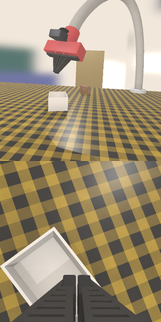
Input: Tell me how far into the scene the tray at (x=44, y=267) sits, measured from the camera.
Output: 21.5 cm.
Input: How far are the surface at (x=12, y=274) and the surface at (x=2, y=229) from each other?
Output: Estimated: 6.2 cm.
Input: Now determine: the surface at (x=5, y=272) or the surface at (x=2, y=229), which is farther from the camera?
Output: I think the surface at (x=2, y=229).
Input: Estimate the camera's range to the surface at (x=52, y=281).
Output: It's roughly 21.4 cm from the lens.
Input: is the surface at (x=4, y=281) nearer to camera compared to the surface at (x=12, y=274)
Output: no
Input: Checking: how far is the surface at (x=73, y=164) from my camera right now?
Output: That's 24.0 cm.
Input: Work out how far the surface at (x=9, y=258) is from the camera's viewpoint.
Output: Its depth is about 21.3 cm.
Input: Distance from the tray at (x=44, y=267) to the surface at (x=9, y=258)?
Output: Somewhere around 4.1 cm.
